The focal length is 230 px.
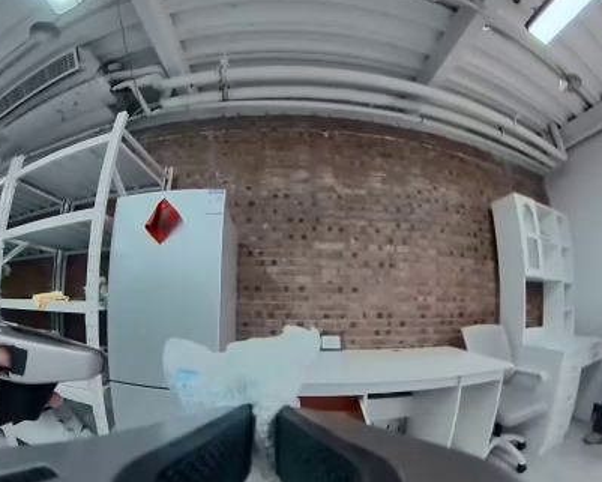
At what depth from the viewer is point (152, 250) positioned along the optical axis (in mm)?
824

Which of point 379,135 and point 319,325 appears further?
point 379,135

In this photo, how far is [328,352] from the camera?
1331 mm

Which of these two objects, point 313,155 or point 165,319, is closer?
point 165,319

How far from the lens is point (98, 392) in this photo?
584 mm

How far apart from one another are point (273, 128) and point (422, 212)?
4.314 feet

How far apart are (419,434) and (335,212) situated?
158.3cm

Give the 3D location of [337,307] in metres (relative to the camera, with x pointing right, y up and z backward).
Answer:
(0.247, -0.431, -1.469)

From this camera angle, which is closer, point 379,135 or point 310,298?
point 310,298

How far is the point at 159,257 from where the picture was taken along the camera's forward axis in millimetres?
820

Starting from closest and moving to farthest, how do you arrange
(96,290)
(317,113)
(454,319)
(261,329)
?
1. (96,290)
2. (261,329)
3. (454,319)
4. (317,113)

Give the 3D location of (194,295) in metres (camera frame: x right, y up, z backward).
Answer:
(-0.413, -0.199, -0.801)

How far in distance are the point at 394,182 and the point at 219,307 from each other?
5.187ft

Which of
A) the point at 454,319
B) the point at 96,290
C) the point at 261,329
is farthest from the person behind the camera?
the point at 454,319

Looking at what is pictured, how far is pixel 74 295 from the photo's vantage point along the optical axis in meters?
1.167

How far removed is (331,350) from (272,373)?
1.432m

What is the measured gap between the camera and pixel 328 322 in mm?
1436

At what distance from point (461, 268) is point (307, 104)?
1708mm

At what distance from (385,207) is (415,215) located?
25.3cm

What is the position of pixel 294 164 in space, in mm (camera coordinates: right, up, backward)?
(-37, 570, -1713)

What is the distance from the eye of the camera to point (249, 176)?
5.417 ft

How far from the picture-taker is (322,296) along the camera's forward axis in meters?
1.476

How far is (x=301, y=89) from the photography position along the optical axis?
1.596 m
